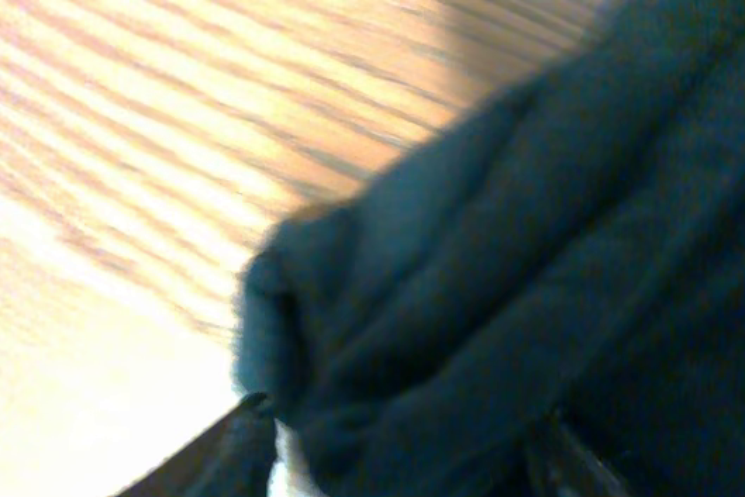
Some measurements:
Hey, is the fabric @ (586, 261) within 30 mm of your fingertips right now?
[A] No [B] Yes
[A]
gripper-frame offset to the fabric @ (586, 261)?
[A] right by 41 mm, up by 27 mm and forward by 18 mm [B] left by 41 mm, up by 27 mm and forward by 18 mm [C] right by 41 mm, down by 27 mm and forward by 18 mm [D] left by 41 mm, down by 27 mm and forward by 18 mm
[A]
